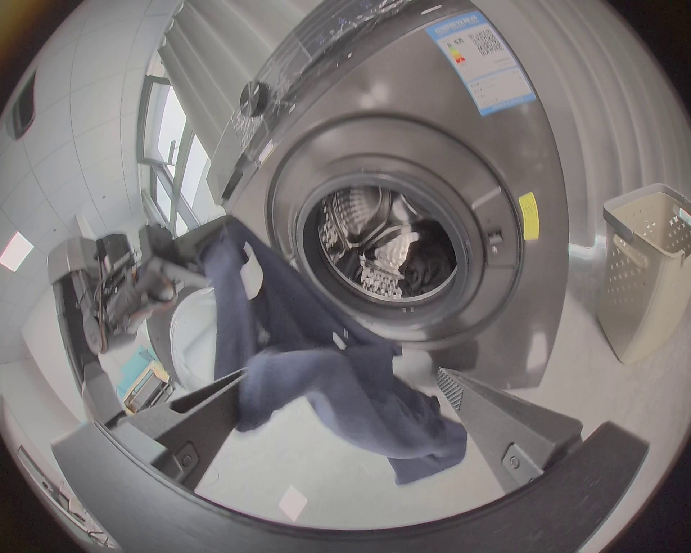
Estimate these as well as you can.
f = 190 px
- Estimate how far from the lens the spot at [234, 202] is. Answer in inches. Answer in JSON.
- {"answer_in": 14.5}
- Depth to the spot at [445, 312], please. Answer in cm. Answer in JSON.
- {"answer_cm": 30.0}
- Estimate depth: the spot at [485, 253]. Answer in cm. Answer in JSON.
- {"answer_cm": 21.0}
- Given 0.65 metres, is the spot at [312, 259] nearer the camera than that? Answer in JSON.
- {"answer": true}
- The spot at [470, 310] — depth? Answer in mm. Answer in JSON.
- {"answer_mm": 272}
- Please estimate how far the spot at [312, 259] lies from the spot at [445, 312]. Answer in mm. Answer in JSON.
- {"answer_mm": 282}
